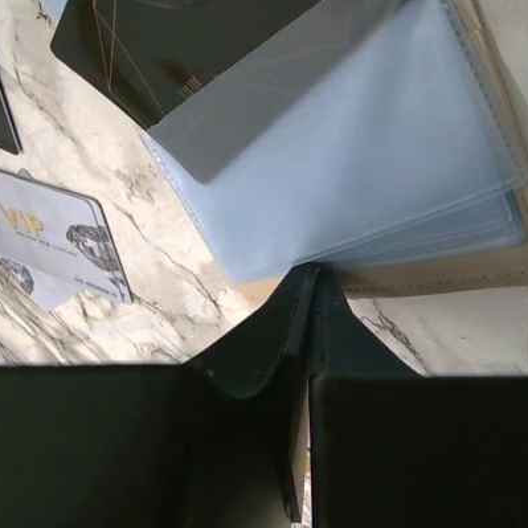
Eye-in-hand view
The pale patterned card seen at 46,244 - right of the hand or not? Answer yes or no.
no
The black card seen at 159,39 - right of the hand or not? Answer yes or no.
no
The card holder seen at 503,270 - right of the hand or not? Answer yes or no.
yes
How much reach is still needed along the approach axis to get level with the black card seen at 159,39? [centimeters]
3.4 cm
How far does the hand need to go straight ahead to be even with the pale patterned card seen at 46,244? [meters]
0.054 m
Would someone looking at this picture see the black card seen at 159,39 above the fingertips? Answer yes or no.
yes
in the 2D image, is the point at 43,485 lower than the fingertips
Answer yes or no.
yes
